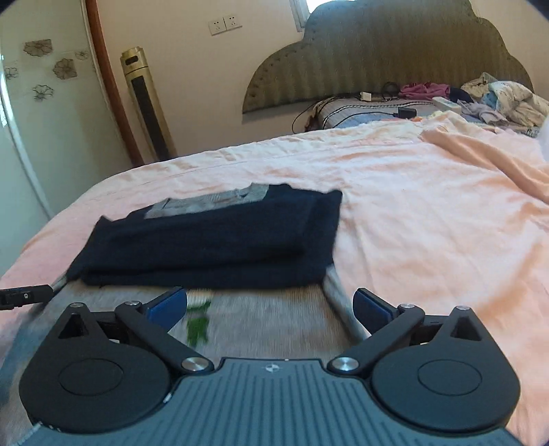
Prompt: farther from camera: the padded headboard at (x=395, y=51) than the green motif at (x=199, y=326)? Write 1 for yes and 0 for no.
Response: 1

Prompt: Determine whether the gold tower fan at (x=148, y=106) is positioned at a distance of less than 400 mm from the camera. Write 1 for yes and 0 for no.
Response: 0

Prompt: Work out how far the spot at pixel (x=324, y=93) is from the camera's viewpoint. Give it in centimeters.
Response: I'd estimate 116.4 cm.

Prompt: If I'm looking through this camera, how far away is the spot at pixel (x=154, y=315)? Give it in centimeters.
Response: Looks like 9.5 cm.

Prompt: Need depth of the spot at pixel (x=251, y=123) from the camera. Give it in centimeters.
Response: 130.2 cm, roughly.

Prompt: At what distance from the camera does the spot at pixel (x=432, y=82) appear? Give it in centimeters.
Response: Roughly 104.7 cm from the viewpoint.

